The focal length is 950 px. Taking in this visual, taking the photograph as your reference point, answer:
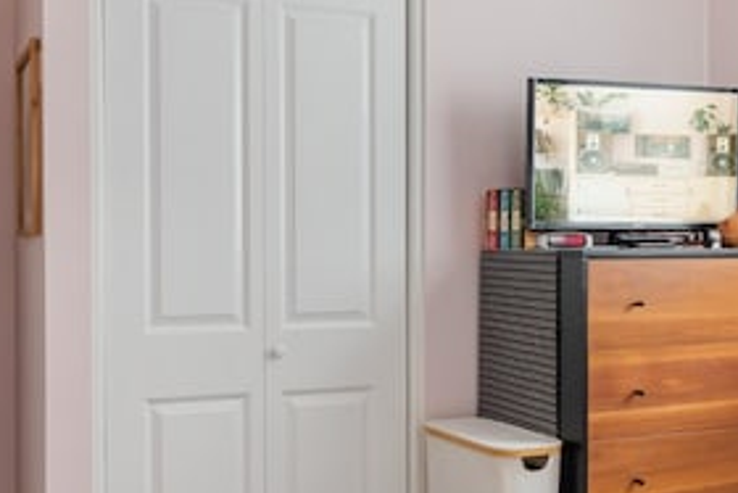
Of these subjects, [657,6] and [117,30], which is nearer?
[117,30]

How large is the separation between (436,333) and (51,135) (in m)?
1.34

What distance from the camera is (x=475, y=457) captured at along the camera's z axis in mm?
2714

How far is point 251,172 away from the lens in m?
2.79

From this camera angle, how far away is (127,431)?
103 inches

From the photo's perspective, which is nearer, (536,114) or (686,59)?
(536,114)

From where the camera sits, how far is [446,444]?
2869 mm

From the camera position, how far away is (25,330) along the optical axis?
3.00 m

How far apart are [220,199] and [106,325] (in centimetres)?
49

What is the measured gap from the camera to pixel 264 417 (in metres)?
2.80

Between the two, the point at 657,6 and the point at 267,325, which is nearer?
the point at 267,325

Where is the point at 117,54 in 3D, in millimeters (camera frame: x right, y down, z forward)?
(-706, -536, 2617)

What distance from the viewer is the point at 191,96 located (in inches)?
107

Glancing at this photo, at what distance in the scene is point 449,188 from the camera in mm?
3096

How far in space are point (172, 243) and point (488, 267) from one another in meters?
1.03

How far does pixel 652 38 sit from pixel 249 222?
1666mm

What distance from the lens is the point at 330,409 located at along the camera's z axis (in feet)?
9.54

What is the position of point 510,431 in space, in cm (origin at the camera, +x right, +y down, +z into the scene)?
(41, 55, 285)

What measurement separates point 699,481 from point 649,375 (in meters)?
0.36

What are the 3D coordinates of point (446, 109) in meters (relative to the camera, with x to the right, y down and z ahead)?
(0.24, -0.44, 3.10)

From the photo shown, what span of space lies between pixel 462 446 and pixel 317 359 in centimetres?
50
